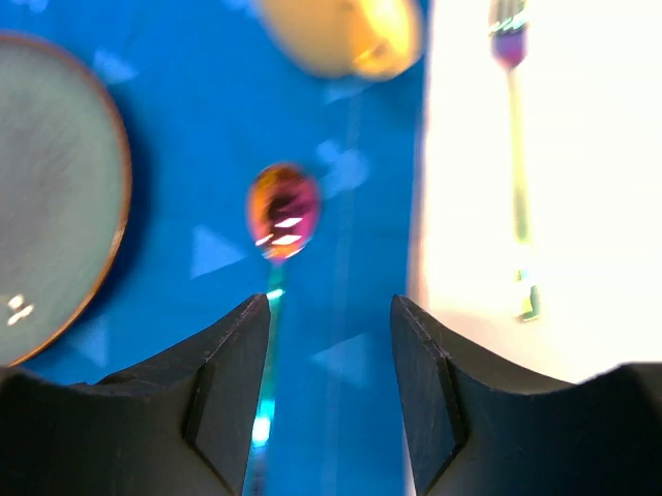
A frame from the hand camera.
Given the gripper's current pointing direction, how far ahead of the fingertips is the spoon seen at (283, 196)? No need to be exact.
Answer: 9 cm
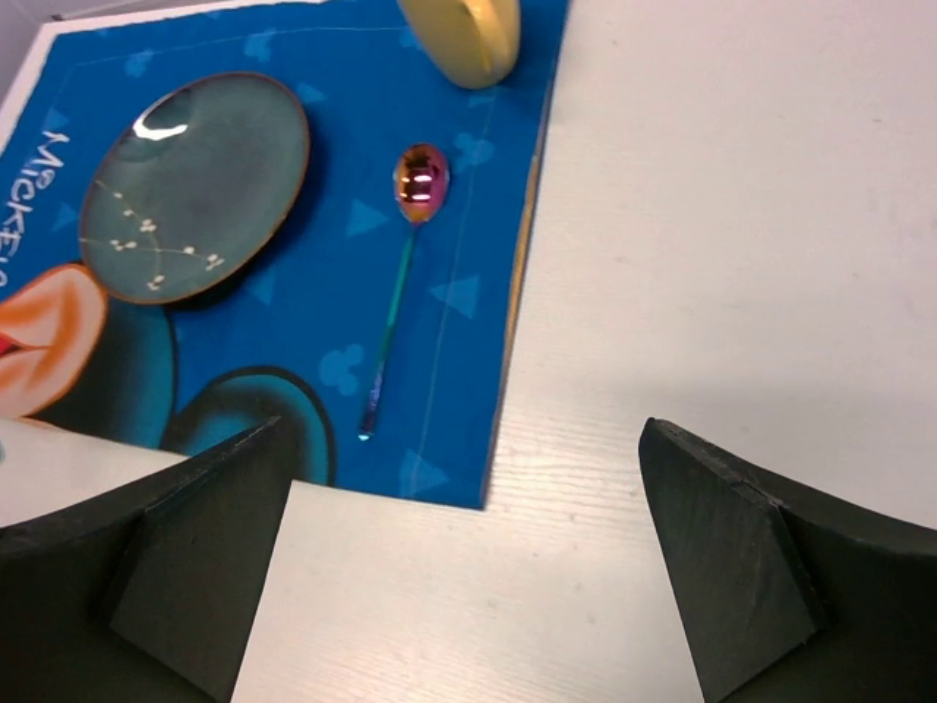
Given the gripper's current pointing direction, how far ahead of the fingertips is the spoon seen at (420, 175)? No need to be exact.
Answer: 27 cm
